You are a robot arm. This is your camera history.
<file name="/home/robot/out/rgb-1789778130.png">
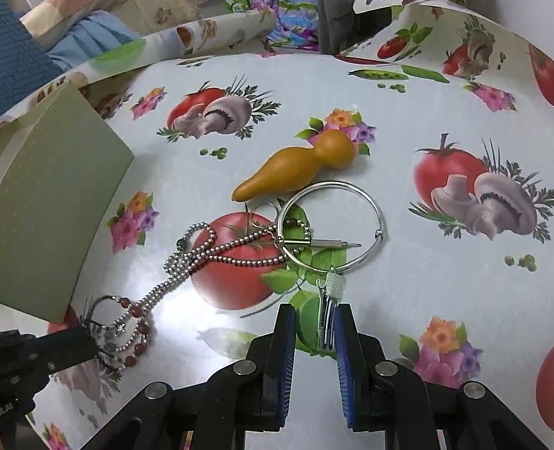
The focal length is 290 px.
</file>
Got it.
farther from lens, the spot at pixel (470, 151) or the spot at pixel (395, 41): The spot at pixel (395, 41)
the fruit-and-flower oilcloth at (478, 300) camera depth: 139 millimetres
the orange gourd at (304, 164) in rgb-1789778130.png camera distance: 183 millimetres
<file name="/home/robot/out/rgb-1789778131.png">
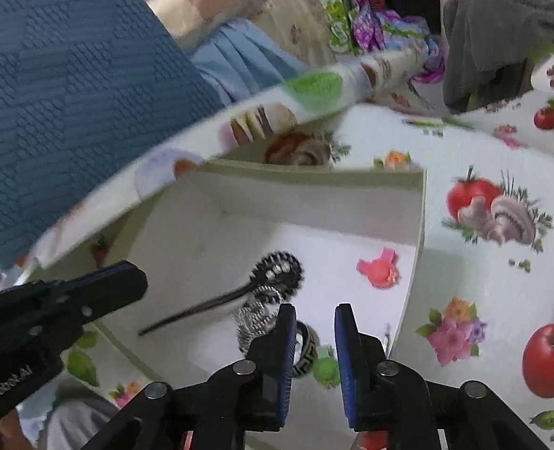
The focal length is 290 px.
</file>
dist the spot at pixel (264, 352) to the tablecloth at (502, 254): 235 millimetres
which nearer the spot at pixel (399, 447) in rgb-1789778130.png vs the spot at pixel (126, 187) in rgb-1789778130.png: The spot at pixel (399, 447) in rgb-1789778130.png
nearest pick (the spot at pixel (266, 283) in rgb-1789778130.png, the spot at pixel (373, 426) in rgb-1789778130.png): The spot at pixel (373, 426) in rgb-1789778130.png
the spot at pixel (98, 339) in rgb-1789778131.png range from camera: 274 millimetres
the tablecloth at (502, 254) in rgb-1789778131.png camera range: 201 millimetres
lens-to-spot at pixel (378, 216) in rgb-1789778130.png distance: 179 millimetres
